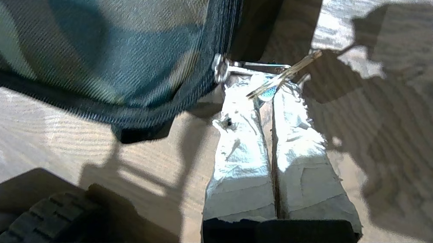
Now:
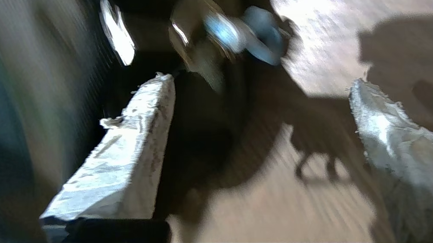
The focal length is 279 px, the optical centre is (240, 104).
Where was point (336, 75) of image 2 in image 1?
out of view
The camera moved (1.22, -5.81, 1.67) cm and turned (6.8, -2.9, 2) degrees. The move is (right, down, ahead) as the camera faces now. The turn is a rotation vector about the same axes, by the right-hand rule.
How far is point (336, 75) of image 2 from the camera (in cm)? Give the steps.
Same point in image 1: out of view, so can't triangulate
Estimated depth ≈ 23.2 cm
